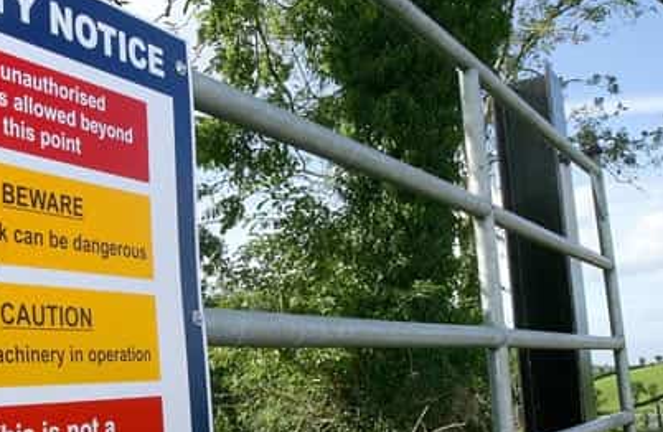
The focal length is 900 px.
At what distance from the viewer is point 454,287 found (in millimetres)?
7068

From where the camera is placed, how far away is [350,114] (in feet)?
24.9

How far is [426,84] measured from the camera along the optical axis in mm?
7621

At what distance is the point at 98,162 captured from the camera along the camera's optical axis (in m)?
1.17

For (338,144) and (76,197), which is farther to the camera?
(338,144)

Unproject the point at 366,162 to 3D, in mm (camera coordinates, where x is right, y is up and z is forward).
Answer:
(72, 109, 1946)

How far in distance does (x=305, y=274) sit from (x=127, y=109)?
5677 mm

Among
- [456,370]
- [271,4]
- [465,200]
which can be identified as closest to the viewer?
[465,200]

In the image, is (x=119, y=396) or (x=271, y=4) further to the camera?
(x=271, y=4)

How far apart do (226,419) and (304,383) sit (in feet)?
2.13

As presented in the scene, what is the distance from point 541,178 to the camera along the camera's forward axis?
502 cm

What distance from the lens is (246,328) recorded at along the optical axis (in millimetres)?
1413

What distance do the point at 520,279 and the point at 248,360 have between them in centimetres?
244

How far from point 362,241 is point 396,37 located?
1.82m

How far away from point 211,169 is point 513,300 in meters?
2.73

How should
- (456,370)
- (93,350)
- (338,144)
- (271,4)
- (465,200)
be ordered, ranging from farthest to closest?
(271,4), (456,370), (465,200), (338,144), (93,350)

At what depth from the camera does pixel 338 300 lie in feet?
22.2

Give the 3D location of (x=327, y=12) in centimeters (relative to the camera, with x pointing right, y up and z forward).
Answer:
(-5, 170, 789)

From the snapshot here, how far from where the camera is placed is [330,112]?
25.4 feet

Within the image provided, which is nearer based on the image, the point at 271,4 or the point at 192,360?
the point at 192,360

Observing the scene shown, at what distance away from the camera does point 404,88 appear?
7.54 metres

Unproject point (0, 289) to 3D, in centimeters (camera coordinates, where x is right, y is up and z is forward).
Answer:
(-37, -8, 98)

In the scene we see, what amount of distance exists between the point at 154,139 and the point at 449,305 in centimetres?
578
